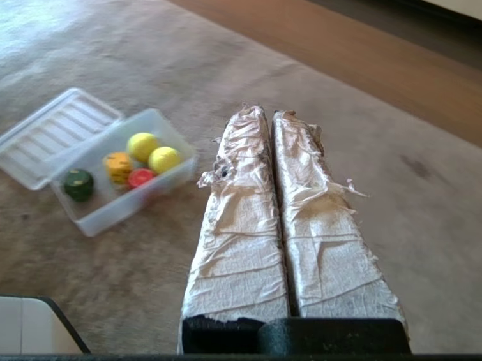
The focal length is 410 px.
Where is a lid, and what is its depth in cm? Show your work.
Position in the image: (30, 149)
Edges: (7, 173), (95, 98)
Apparent size = √((95 − 7)² + (173 − 98)²) = 116 px
Real size ≈ 27.4 cm
Distance = focal length × real size / apparent size = 410 × 27.4 / 116 = 96.8 cm
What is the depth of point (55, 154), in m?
0.933
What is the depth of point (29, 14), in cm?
130.7
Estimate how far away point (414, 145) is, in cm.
98.4
